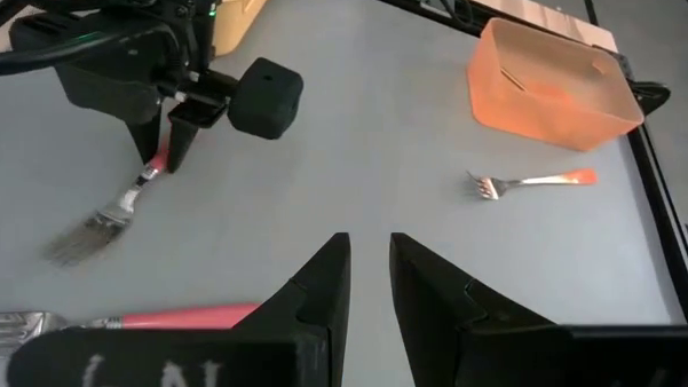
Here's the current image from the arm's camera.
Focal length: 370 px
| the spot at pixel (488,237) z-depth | 362 millimetres |
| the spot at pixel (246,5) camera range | 368 millimetres |
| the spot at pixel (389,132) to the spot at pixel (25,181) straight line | 319 millimetres |
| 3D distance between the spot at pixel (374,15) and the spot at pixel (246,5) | 196 millimetres |
